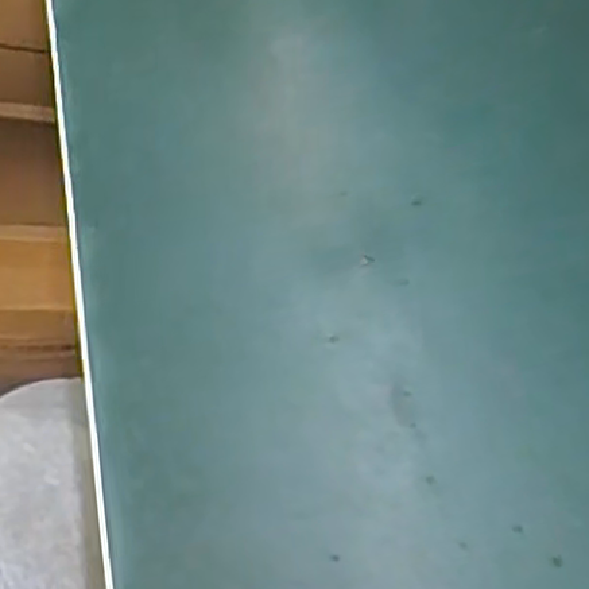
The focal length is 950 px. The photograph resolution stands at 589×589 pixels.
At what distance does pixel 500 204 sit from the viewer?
0.23m

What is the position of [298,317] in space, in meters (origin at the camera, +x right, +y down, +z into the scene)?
(0.001, 0.005, 0.209)

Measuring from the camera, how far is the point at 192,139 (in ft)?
0.78

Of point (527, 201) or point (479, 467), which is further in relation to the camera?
point (527, 201)

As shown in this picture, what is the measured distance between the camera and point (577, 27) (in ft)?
0.83

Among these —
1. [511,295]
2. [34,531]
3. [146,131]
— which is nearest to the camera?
[511,295]

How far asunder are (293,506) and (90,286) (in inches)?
2.67

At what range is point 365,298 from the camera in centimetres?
21.0

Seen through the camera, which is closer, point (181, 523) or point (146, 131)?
point (181, 523)

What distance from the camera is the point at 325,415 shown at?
0.649 ft

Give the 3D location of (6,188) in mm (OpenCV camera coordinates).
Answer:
(-282, -104, 920)

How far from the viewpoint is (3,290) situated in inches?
30.51

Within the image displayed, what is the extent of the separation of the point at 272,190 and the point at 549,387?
0.258 feet

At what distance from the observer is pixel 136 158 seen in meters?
0.23

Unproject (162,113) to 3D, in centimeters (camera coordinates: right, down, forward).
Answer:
(-3.4, -4.6, 24.2)

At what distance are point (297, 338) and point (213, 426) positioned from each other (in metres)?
0.03

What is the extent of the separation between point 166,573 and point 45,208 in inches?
31.27

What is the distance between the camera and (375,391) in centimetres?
20.0

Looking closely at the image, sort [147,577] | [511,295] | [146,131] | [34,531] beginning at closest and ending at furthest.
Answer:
[147,577] → [511,295] → [146,131] → [34,531]

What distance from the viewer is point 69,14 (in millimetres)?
250

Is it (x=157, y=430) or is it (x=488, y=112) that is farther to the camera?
(x=488, y=112)

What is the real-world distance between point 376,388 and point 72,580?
0.23 m
